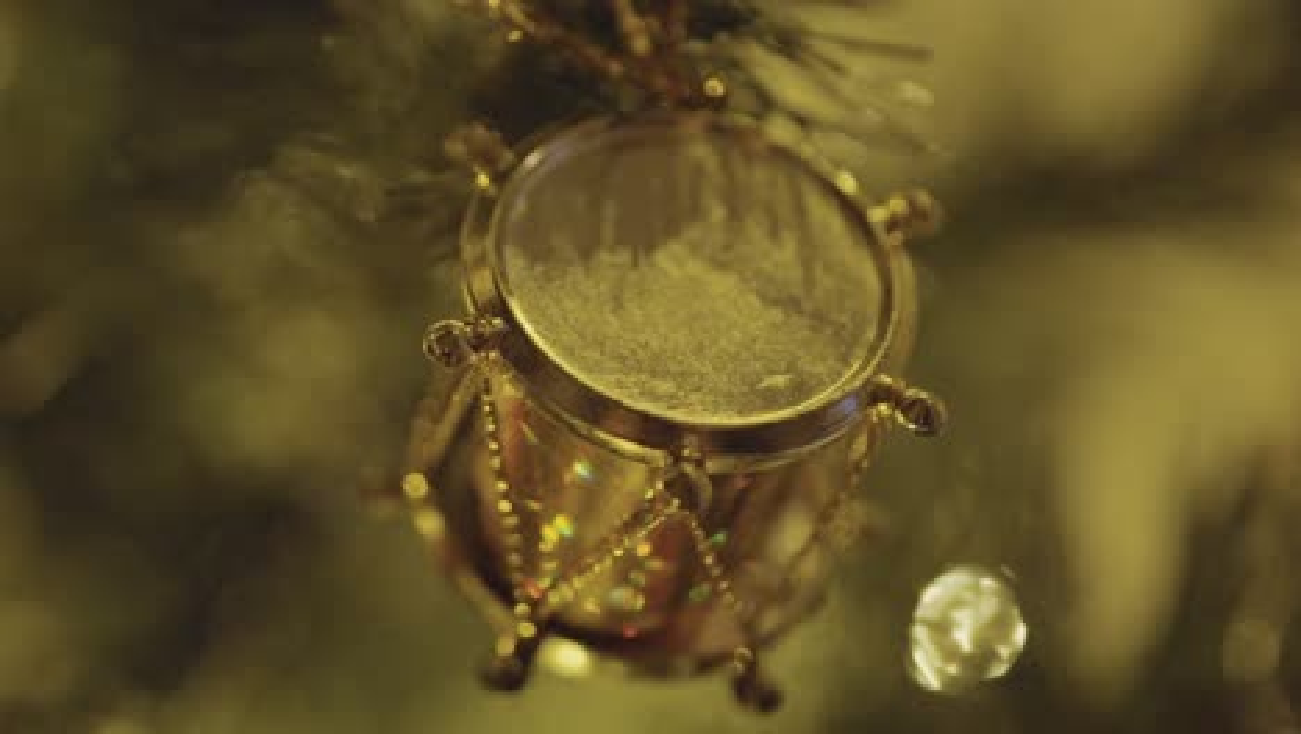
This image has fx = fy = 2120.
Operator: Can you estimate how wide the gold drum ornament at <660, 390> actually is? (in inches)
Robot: 2.0 in.
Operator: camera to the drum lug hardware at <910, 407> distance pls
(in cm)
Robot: 20.2 cm.
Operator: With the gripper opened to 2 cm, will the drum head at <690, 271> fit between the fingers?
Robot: Nope.
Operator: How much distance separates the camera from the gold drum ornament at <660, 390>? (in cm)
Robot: 20.0 cm.
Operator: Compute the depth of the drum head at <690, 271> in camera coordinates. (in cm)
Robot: 20.9 cm.
